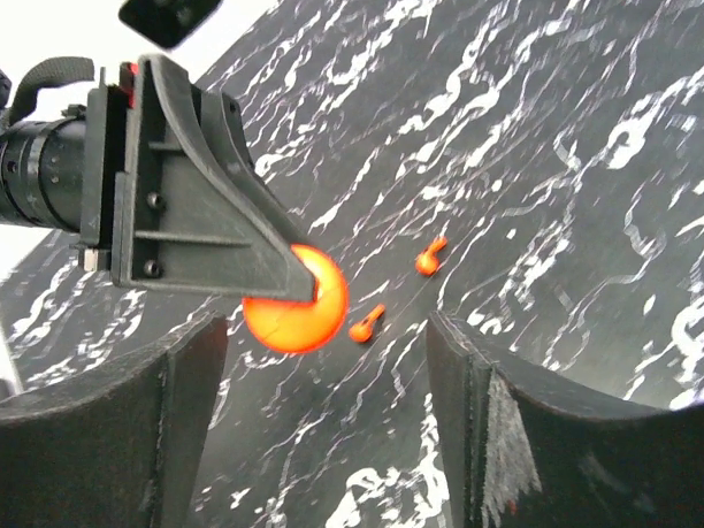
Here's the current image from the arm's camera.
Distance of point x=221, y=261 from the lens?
0.199 metres
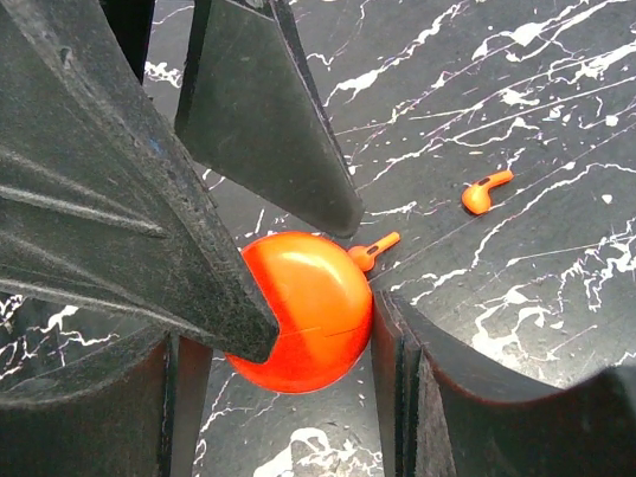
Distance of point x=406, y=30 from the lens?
0.325 metres
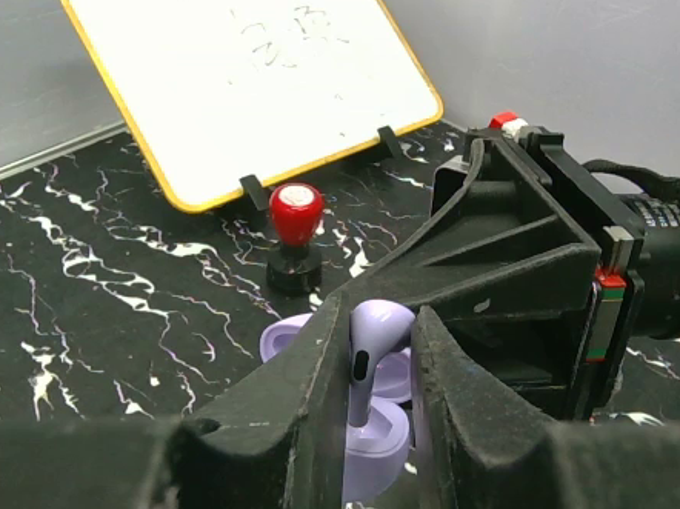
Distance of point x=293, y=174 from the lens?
0.505 metres
